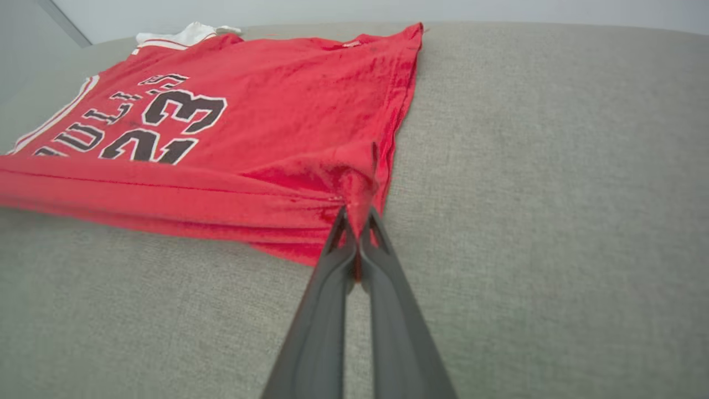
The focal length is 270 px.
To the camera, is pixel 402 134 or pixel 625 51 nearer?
pixel 402 134

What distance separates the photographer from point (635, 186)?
0.546 ft

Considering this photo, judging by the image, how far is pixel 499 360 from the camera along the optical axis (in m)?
0.13

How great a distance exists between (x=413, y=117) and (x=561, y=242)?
0.439 ft

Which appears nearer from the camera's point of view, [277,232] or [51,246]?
[277,232]

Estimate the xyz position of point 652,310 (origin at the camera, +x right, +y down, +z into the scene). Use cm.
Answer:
(15.5, 5.9, 13.1)

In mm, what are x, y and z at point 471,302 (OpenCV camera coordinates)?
(64, 58, 147)

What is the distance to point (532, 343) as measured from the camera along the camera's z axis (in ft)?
0.44

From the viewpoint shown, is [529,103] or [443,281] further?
[529,103]

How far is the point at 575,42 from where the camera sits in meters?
0.26

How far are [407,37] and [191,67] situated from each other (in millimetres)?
242

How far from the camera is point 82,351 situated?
171mm

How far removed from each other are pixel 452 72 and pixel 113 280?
324 millimetres

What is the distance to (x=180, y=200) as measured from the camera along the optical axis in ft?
0.57

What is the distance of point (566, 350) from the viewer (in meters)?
0.13

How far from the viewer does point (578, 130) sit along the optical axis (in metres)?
0.20

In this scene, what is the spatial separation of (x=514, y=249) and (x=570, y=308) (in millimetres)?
39
